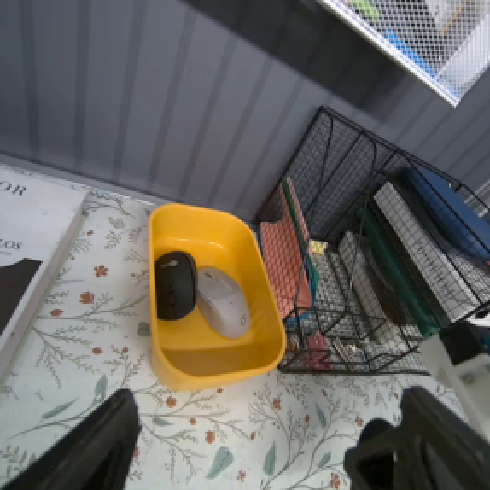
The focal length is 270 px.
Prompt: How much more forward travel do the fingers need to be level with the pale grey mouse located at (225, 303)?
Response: 23.6 cm.

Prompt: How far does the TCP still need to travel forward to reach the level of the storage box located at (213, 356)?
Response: 19.4 cm.

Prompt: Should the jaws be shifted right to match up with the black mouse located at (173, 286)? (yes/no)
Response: No.

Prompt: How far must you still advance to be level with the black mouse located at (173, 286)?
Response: 22.6 cm.

